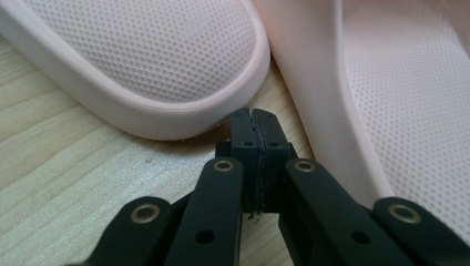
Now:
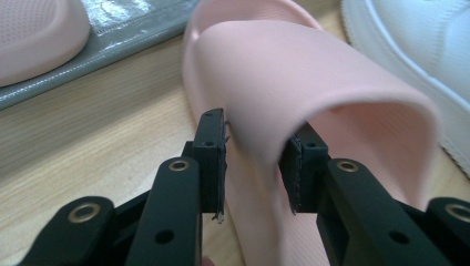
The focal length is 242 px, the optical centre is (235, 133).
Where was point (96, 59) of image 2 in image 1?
out of view
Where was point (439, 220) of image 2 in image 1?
on the gripper
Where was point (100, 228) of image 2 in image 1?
on the gripper
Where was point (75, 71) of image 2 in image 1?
out of view
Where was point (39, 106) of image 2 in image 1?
out of view
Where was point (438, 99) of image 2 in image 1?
out of view
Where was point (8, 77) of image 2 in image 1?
out of view
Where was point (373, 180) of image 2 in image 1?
on the gripper
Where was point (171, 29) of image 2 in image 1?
out of view
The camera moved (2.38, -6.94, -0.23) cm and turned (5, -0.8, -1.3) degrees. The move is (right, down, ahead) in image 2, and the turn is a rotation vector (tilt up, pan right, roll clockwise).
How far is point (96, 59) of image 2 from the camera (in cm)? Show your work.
Same point in image 1: out of view, so can't triangulate
Depth by eye ≈ 15.7 cm
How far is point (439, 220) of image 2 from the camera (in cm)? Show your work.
Same point in image 1: it moves with the camera, so can't triangulate
Depth by eye ≈ 5.8 cm
